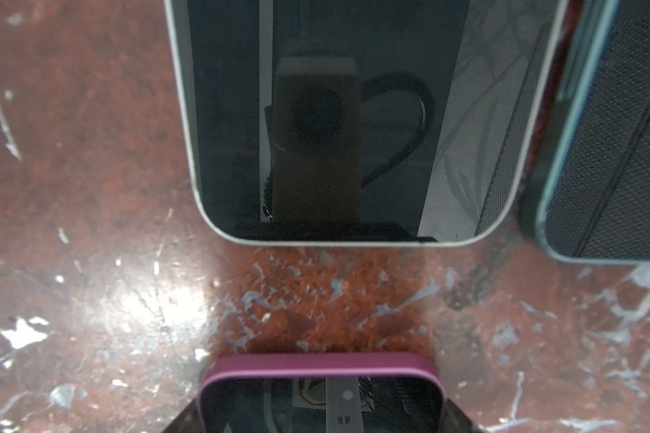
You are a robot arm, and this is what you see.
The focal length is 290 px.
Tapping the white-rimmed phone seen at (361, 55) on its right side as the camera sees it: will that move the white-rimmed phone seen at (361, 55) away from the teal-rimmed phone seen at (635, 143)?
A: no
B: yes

B: yes

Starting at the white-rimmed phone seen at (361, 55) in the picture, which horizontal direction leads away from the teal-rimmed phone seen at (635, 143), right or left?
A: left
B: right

A: left

